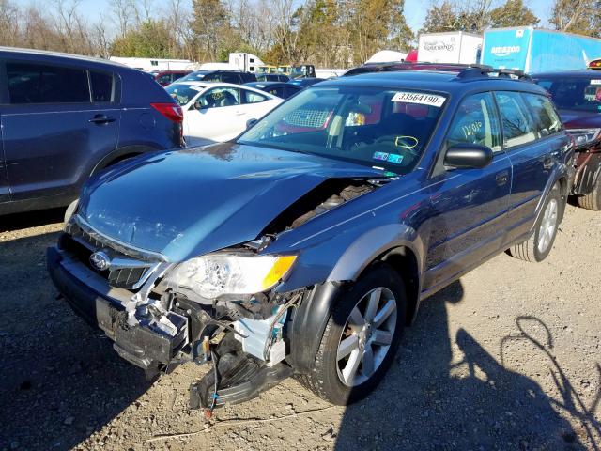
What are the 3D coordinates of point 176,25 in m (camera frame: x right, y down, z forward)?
(-14.96, -24.00, 54.81)

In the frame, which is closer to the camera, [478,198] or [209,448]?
[209,448]

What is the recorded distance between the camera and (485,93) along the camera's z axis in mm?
3408

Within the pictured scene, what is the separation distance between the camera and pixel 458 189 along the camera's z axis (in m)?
2.95

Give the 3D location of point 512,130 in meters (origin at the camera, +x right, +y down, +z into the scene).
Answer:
(1.72, -0.77, 3.70)

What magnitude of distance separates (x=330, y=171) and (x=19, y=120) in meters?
3.26

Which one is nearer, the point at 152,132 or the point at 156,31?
the point at 152,132

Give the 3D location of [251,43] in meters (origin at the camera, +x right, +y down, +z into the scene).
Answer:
(-6.19, -22.81, 57.22)

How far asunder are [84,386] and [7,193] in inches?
98.2

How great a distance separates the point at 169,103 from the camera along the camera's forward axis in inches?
207

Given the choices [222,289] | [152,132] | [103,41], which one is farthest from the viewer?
[103,41]

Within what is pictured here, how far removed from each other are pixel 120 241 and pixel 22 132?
2729 millimetres

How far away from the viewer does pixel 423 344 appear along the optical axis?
3.17m

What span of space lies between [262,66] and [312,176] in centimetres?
3892

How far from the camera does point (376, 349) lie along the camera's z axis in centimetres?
269

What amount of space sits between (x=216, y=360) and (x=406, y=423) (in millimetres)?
1121

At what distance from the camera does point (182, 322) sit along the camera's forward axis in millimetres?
1986

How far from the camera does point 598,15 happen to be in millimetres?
42562

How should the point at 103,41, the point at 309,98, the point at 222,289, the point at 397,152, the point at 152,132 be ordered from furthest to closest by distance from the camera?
1. the point at 103,41
2. the point at 152,132
3. the point at 309,98
4. the point at 397,152
5. the point at 222,289

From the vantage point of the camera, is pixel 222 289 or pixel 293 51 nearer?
pixel 222 289

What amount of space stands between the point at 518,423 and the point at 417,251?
108cm

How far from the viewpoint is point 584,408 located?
267 cm

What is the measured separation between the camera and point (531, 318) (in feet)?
11.9
